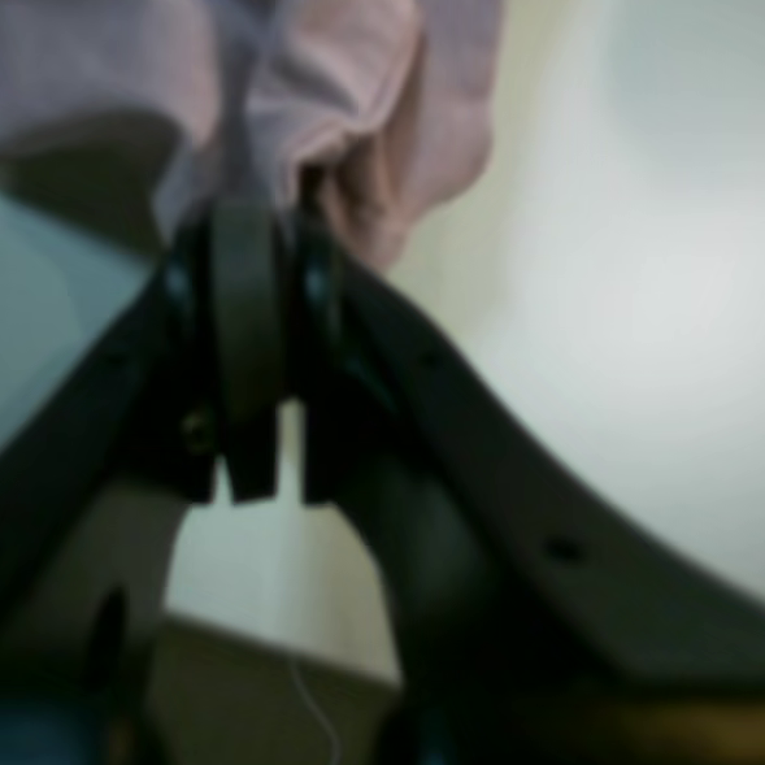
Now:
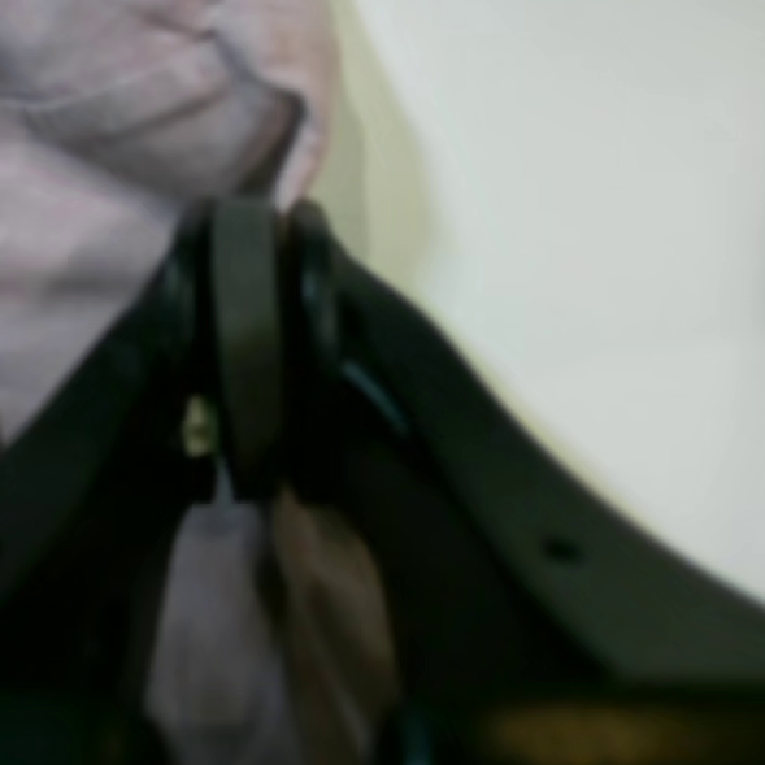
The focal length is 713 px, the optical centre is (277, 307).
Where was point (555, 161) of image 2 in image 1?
out of view
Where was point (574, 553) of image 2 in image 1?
on the gripper
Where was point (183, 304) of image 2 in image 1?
on the gripper
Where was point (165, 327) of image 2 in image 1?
on the gripper
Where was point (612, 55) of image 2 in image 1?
out of view
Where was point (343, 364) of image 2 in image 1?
on the gripper
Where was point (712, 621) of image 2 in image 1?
on the gripper
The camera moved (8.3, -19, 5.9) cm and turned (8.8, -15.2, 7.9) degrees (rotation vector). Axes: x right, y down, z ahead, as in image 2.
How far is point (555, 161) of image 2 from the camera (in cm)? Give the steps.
In image 1: out of view, so can't triangulate
Depth ≈ 11.2 cm
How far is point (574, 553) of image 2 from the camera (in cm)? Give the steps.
In image 1: it moves with the camera, so can't triangulate
Depth ≈ 5.7 cm
